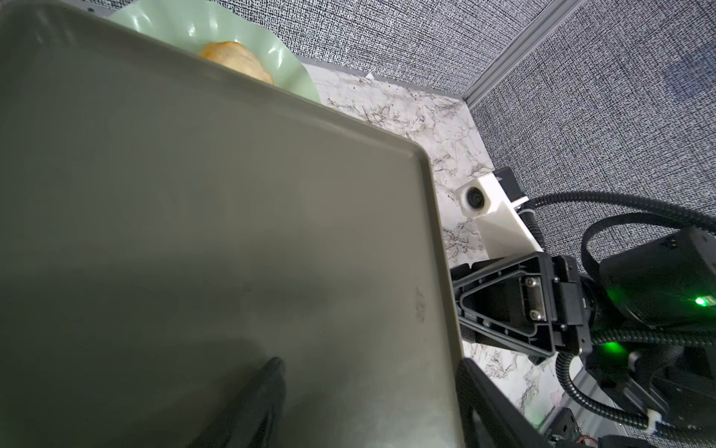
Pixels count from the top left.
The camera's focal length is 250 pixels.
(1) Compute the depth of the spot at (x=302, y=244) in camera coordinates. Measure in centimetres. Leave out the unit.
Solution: 11.6
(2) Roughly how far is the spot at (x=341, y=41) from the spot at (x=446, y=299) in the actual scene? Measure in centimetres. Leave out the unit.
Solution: 51.2
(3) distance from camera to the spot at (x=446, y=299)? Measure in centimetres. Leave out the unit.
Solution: 15.0
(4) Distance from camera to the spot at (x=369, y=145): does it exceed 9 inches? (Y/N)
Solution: N.
